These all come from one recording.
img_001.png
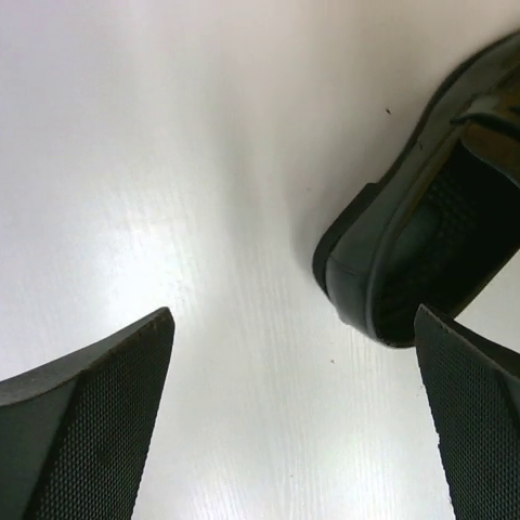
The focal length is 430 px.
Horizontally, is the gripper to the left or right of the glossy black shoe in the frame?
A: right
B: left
B
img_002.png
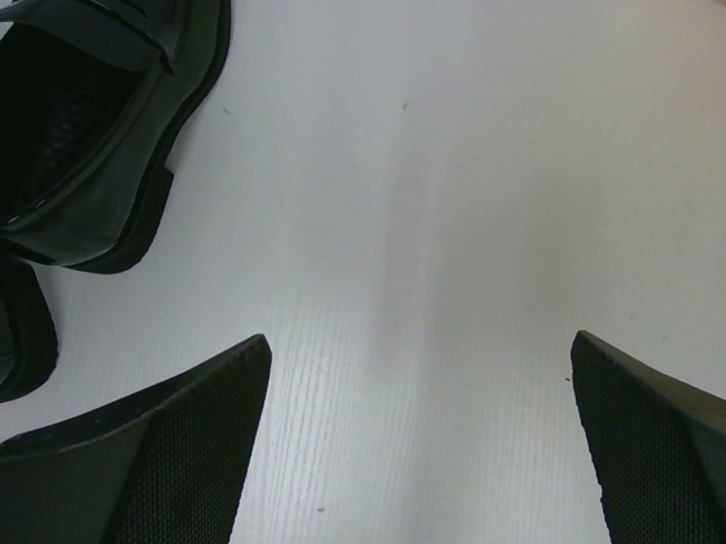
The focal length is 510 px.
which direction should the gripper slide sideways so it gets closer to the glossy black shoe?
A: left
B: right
A
